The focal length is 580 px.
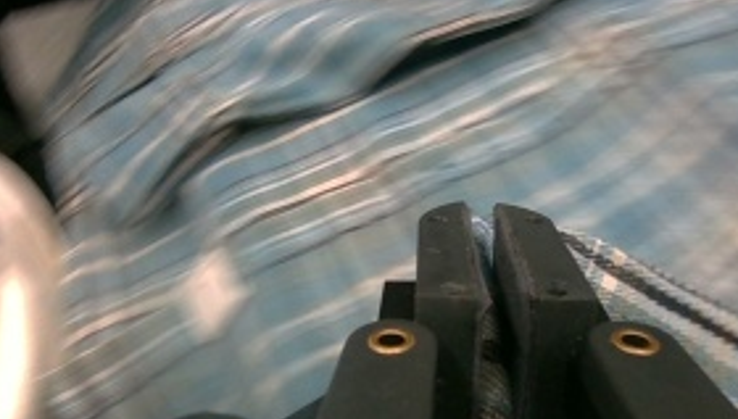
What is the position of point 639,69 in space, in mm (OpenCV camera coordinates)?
(123, -64, 249)

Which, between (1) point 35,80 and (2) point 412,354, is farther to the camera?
(1) point 35,80

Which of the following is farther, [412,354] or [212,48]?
[212,48]

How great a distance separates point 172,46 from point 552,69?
0.195 m

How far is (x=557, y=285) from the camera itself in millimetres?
80

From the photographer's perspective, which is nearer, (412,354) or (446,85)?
(412,354)

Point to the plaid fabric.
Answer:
(491, 417)

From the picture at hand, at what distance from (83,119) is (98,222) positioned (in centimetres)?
6.7

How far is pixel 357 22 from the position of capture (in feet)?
0.904

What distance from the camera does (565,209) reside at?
21.7 centimetres

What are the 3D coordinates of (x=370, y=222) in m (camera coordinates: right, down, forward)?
(0.001, 0.005, 0.228)

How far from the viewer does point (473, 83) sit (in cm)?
26.6

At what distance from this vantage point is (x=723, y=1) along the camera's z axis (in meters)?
0.267

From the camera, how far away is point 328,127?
261 mm

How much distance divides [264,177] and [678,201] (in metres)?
0.168

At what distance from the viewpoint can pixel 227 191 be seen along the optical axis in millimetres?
249

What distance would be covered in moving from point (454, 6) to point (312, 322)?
0.177 meters

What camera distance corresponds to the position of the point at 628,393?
0.061 metres
